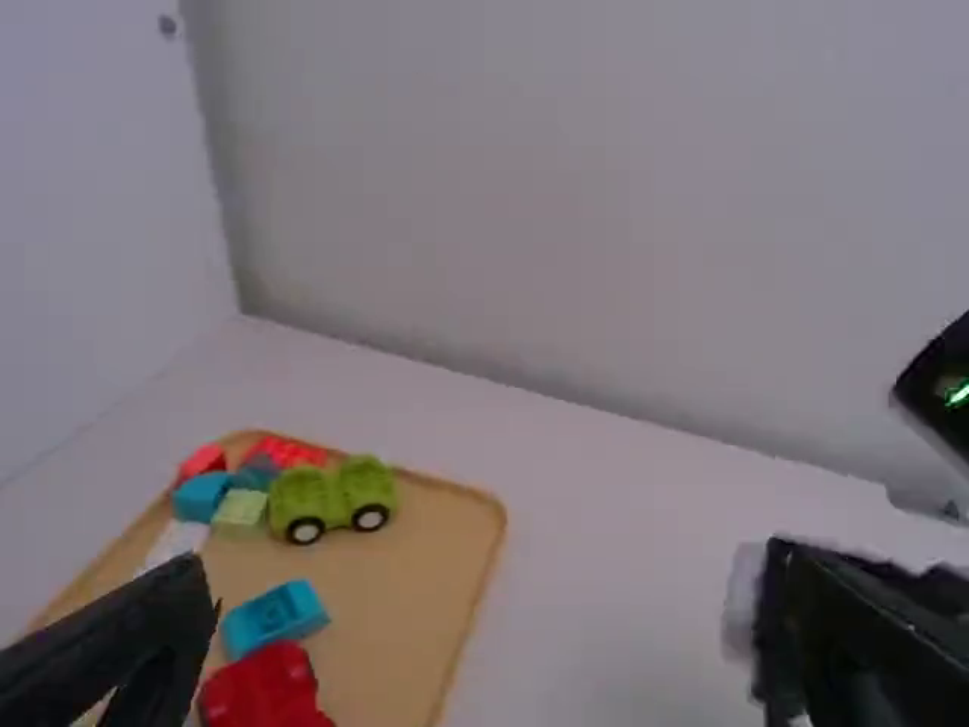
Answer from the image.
- shift to point the jaws at the blue block @ (288, 612) (meters): left by 0.14; down by 0.24
- forward gap from fingertips along the approach axis to the blue block @ (288, 612) (meters): 0.20
